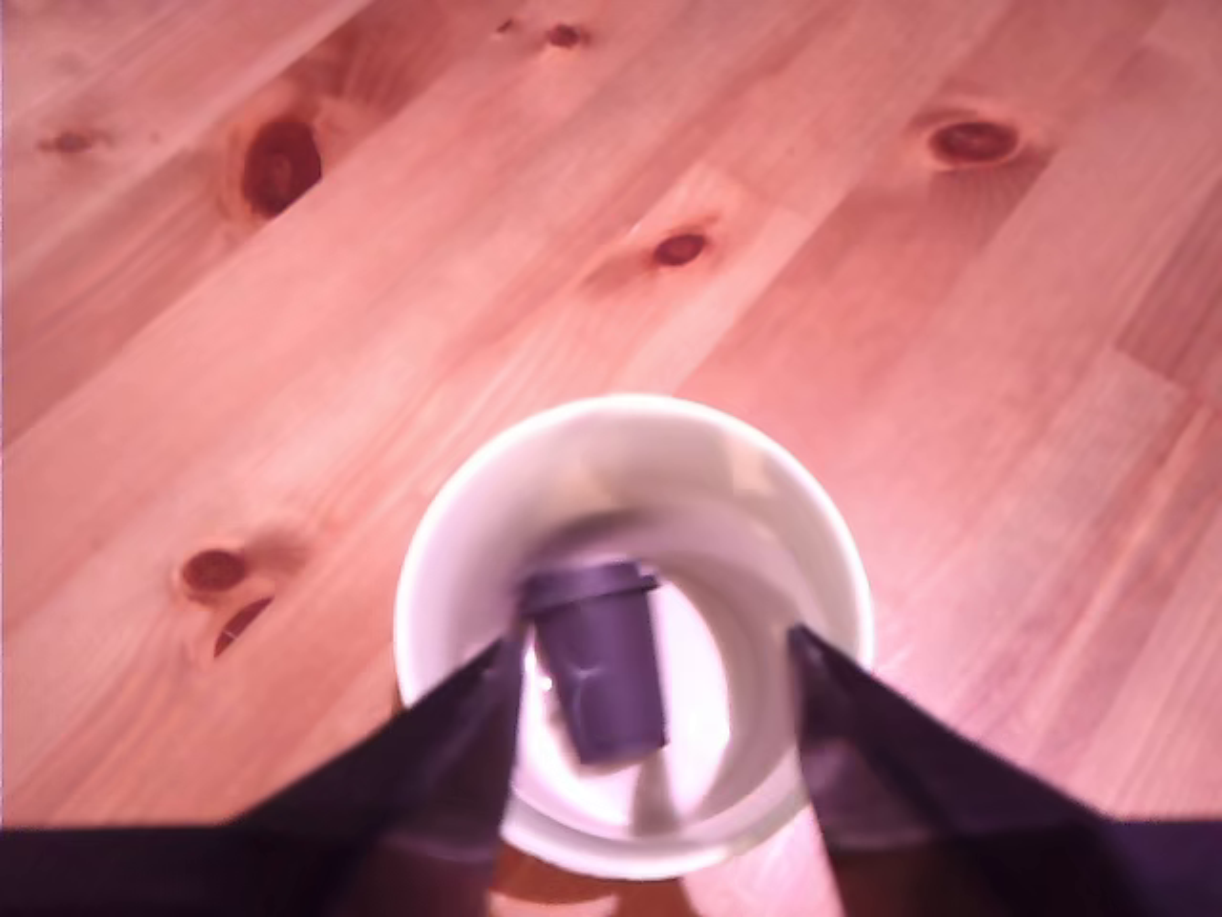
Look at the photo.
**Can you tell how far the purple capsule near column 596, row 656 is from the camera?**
20.2 centimeters

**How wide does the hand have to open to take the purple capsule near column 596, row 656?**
2.8 centimeters

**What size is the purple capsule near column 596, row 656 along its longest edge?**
4.6 centimeters

